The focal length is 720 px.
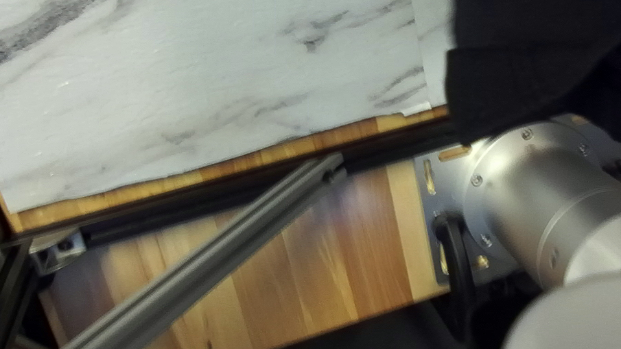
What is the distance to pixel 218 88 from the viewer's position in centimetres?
51.9

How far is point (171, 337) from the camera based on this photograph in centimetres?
59.4

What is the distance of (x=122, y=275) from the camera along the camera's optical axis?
568 mm

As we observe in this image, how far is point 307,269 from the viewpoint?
1.943 feet

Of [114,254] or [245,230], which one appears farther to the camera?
[114,254]

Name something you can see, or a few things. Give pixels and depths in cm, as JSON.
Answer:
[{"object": "metal strut", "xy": [178, 297], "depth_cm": 43.1}]

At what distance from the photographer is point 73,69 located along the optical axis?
0.500 metres

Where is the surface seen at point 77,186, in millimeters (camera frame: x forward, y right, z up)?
(531, -160, -7)

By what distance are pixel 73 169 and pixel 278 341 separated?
0.702 feet

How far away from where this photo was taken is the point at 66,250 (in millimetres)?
529

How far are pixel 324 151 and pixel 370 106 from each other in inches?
1.91

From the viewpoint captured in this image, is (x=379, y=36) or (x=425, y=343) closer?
(x=379, y=36)

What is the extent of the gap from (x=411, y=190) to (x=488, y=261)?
0.303 feet

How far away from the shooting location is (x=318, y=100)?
0.533 metres

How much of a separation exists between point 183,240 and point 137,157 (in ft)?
0.246

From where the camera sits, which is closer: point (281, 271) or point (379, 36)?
point (379, 36)

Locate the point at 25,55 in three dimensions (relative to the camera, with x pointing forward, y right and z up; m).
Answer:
(0.491, -0.183, 0.078)

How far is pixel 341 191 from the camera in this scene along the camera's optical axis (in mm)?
572
